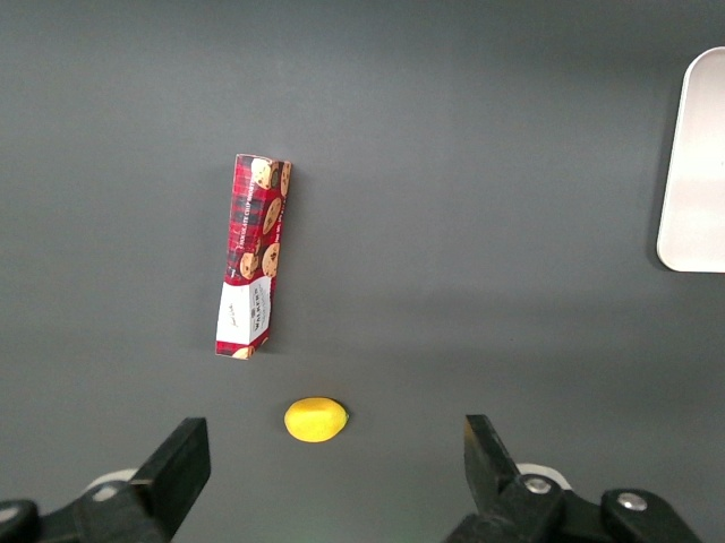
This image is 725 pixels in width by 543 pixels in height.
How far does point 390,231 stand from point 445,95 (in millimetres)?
174

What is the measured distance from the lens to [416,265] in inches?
22.12

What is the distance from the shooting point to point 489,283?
567mm

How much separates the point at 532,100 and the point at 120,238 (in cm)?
53.3

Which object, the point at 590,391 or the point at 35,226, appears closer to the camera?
the point at 35,226

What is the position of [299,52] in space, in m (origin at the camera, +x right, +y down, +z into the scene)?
(-0.077, -0.262, 0.508)

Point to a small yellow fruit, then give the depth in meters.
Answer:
(314, 419), 0.561 meters

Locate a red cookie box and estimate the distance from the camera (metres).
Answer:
(252, 256), 0.486 metres

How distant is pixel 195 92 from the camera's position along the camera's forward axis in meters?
0.515

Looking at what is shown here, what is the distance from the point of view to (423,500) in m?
0.634

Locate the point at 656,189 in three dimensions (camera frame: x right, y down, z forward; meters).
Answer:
(0.361, -0.109, 0.542)

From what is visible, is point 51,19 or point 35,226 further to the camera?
point 35,226

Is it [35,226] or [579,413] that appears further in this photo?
[579,413]

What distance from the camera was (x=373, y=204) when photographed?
54.6 cm

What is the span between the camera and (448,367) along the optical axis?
23.26 inches

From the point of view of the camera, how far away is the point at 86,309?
56.6 centimetres

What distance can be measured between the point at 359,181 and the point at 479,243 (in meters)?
0.170

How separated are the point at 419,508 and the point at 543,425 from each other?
21.5 cm

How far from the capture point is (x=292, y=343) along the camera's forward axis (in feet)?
1.909
